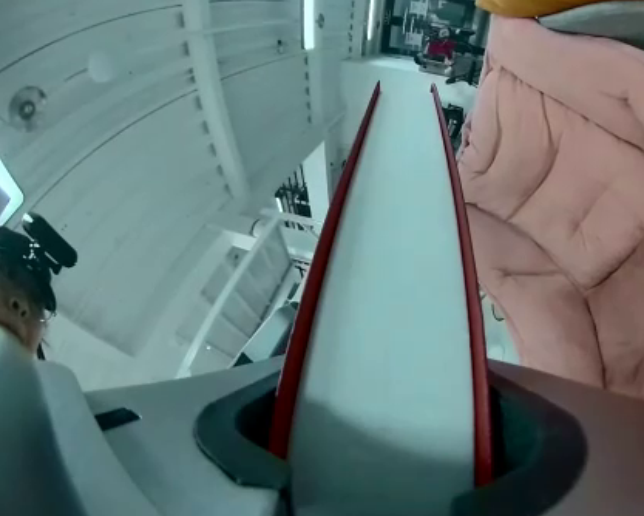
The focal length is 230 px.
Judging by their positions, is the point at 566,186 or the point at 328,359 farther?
the point at 566,186

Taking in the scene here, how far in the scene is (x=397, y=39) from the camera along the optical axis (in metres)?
3.902

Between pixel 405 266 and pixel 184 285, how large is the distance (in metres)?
2.404

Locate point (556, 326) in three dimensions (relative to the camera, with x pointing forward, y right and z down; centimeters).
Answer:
(33.8, 49.6, 17.0)

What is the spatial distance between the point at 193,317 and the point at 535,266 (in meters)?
3.037

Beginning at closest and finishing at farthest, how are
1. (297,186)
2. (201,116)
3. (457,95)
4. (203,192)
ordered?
(201,116), (203,192), (457,95), (297,186)

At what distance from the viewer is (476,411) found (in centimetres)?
6.2

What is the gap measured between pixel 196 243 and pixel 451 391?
2.662 m

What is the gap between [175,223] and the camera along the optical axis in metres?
2.131

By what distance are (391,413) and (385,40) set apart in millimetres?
6636

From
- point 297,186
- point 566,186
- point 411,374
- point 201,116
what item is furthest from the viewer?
point 297,186

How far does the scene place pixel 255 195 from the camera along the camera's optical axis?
9.338 ft

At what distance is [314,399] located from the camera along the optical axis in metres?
0.078

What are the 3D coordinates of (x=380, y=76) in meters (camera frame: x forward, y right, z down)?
(3.598, 0.930, -3.466)

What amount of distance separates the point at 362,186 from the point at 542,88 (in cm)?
51.6

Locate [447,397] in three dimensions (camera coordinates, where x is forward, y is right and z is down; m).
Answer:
(0.067, 0.040, 0.050)

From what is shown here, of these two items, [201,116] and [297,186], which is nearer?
[201,116]

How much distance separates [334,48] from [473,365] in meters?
5.069

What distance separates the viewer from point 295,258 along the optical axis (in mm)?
2191

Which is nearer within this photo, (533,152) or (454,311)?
(454,311)

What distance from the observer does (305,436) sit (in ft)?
0.238

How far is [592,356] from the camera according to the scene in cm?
26.0

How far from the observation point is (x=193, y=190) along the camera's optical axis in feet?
7.287
